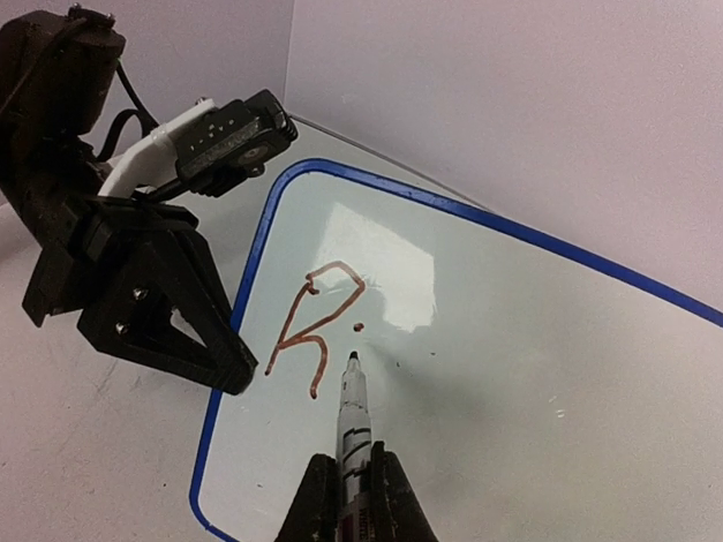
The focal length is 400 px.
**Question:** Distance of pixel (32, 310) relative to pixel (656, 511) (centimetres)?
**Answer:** My estimate is 30.5 cm.

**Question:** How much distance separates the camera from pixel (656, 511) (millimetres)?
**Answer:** Roughly 131 mm.

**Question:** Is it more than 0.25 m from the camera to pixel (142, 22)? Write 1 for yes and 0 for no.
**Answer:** 1

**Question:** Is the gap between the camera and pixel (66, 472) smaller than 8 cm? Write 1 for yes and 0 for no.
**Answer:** 0

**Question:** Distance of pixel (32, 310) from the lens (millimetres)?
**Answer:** Maybe 134 mm.

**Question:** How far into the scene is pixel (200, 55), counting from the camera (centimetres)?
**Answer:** Approximately 57.6 cm.

